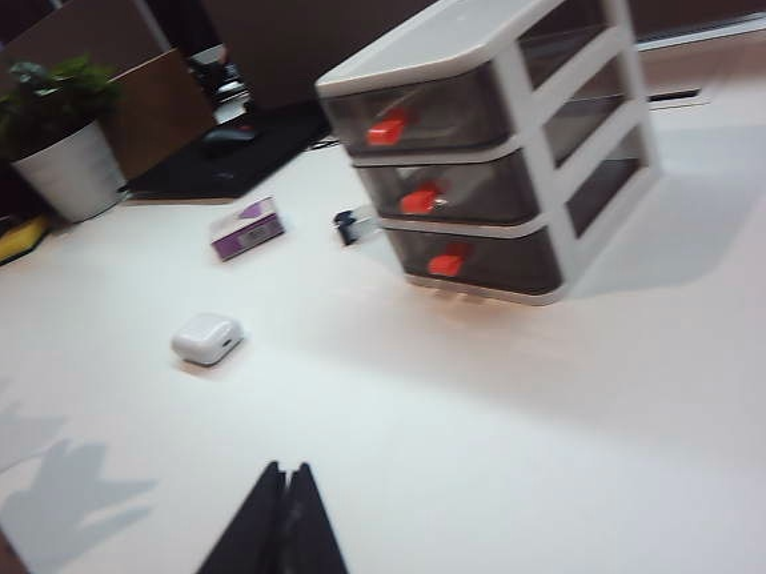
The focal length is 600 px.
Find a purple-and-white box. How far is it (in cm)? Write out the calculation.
Position in the image: (252, 227)
Endpoints: (212, 244), (277, 214)
Apparent span = sqrt((277 - 212)^2 + (244 - 214)^2) = 72 px
Actual span ≈ 7.4 cm
Distance from the camera = focal length * actual span / apparent span = 600 * 7.4 / 72 = 61.7 cm
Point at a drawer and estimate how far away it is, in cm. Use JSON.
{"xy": [521, 264], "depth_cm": 36.4}
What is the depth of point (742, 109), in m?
0.469
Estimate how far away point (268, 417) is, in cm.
38.9
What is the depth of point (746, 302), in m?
0.308
